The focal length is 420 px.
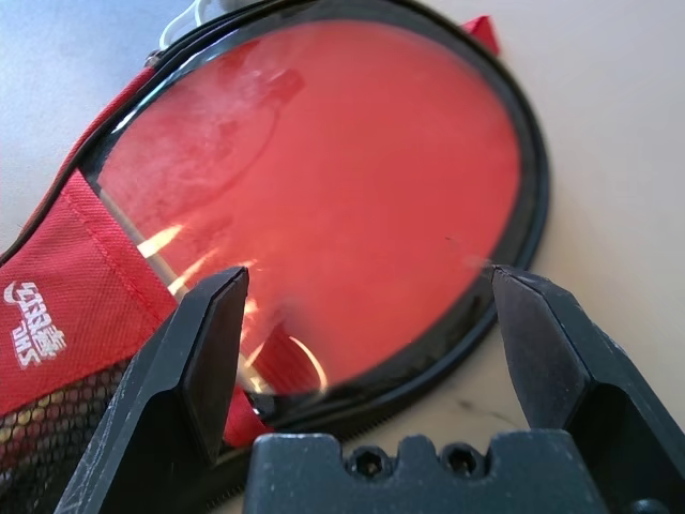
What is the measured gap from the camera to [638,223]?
147 mm

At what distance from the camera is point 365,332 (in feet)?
0.423

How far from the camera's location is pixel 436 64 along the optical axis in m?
0.164

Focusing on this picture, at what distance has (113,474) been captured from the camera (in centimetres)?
6.0

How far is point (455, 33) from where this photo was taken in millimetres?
167

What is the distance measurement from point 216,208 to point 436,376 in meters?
0.090

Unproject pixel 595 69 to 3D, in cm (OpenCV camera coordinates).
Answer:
(10.7, -7.7, 17.1)

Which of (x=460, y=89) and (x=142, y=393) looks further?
(x=460, y=89)

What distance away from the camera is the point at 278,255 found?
13.7 cm

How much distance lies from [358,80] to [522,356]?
0.117 m

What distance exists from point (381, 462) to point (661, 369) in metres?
0.117

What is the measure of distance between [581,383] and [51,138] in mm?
214

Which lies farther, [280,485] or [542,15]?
[542,15]

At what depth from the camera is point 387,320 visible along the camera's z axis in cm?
13.0

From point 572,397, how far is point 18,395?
0.476 feet

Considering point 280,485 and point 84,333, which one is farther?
point 84,333

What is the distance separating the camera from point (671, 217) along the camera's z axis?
5.75 inches

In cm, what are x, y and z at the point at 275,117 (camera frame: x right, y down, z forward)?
(-2.3, -5.2, 15.7)

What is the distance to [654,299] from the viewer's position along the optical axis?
0.137m

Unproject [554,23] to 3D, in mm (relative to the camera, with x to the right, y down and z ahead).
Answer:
(95, -102, 181)

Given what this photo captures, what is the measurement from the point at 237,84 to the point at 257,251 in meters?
0.072

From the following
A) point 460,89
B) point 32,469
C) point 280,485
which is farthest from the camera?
point 460,89

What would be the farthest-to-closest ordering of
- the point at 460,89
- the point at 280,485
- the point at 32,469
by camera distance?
the point at 460,89 > the point at 32,469 > the point at 280,485
